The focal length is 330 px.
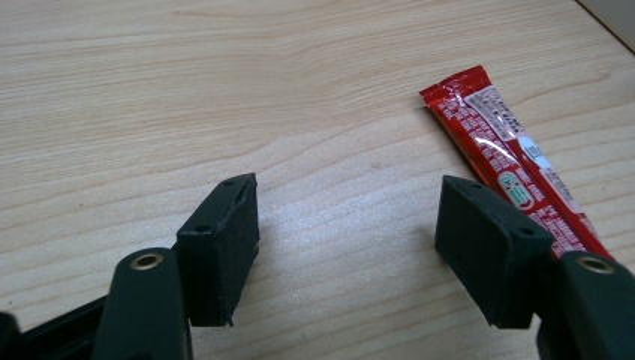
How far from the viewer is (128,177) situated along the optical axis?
11.7 centimetres

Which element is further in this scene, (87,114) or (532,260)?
(87,114)

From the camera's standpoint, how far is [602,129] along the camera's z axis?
0.131m

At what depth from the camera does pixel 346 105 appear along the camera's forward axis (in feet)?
0.447

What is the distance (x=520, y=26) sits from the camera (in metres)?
0.165

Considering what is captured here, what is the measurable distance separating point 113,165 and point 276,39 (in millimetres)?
92

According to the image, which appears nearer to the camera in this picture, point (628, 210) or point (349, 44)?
point (628, 210)

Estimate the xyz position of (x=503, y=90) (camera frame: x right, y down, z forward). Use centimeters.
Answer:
(8.3, -3.9, 14.2)

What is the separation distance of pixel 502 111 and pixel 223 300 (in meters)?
0.113

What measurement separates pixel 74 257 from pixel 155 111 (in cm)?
6.2

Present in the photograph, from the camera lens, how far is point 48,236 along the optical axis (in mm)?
106

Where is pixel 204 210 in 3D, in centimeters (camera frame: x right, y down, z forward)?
(-2.5, 0.7, 7.3)

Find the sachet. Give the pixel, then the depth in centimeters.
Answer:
(508, 161), 11.1 centimeters

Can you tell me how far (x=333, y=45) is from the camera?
15.5 cm

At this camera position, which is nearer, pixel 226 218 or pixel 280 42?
pixel 226 218

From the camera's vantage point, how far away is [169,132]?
0.128 meters

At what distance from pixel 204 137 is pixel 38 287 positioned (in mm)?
70

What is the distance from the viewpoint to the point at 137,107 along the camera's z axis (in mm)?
134
